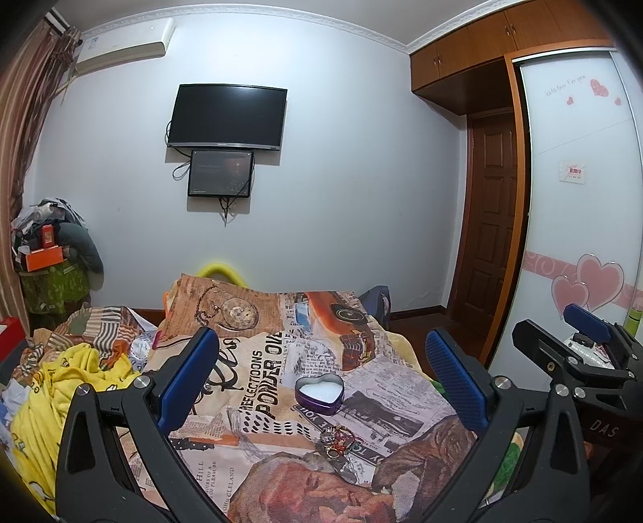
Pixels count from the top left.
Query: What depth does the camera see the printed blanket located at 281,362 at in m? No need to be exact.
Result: 0.5m.
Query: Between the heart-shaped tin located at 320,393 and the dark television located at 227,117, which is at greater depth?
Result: The dark television.
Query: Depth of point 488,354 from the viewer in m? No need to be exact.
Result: 1.1m.
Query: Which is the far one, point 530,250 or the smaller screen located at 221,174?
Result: The smaller screen located at 221,174.
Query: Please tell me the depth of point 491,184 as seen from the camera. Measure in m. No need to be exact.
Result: 1.7m.
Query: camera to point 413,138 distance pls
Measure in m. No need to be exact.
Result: 1.8m.
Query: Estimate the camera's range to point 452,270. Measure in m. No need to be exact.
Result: 2.2m.
